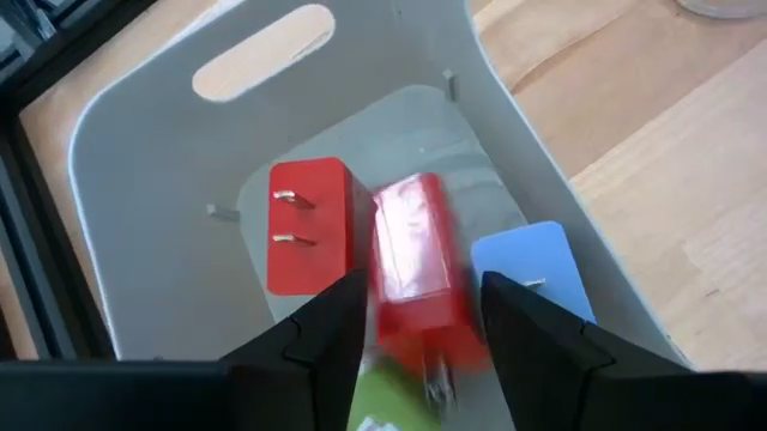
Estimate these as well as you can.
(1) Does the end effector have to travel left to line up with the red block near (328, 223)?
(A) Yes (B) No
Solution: A
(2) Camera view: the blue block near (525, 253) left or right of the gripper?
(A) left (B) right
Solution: B
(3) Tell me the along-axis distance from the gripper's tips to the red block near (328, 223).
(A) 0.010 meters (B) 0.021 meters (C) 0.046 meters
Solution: B
